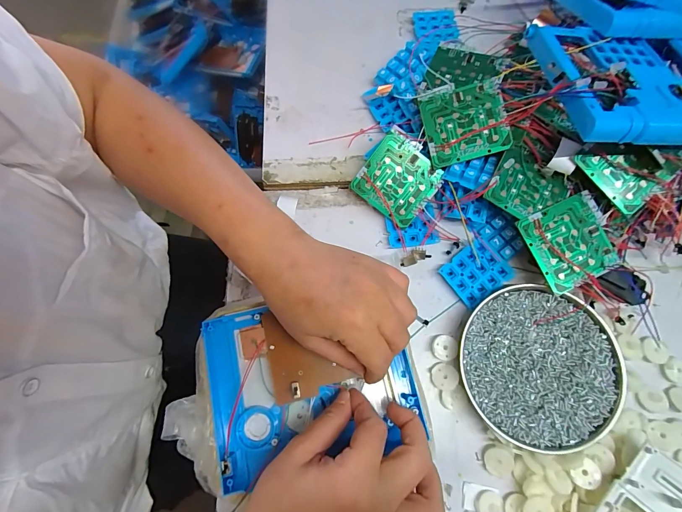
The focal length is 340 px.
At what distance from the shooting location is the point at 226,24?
2.476ft

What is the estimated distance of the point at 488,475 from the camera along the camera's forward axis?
11.48 inches

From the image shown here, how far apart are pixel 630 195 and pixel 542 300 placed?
0.381ft

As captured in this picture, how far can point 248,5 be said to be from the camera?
764mm

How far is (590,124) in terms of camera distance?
0.812ft

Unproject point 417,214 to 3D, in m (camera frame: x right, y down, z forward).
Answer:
(0.077, -0.042, 0.339)

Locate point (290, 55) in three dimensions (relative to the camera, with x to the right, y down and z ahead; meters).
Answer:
(-0.064, -0.253, 0.425)

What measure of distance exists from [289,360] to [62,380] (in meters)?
0.16

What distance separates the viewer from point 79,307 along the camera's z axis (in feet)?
0.79

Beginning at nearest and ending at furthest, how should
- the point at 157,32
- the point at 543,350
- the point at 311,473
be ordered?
the point at 311,473
the point at 543,350
the point at 157,32

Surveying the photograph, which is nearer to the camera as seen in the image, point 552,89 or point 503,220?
point 552,89

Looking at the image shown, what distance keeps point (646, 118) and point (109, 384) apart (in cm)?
45.5

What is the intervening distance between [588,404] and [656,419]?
7.1cm

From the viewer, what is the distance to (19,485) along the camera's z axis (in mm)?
199

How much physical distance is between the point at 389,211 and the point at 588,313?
202mm

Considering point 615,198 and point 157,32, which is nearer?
point 615,198

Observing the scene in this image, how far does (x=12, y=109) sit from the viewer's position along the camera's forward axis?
20.8cm

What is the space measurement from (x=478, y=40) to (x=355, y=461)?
0.40 meters

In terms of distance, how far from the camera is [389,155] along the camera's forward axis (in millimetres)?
334

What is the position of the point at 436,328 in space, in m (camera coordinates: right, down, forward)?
(0.092, 0.070, 0.323)

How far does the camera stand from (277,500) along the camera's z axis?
202 mm

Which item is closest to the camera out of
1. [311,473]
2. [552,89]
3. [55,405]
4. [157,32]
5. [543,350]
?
[311,473]

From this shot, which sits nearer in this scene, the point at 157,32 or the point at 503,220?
the point at 503,220
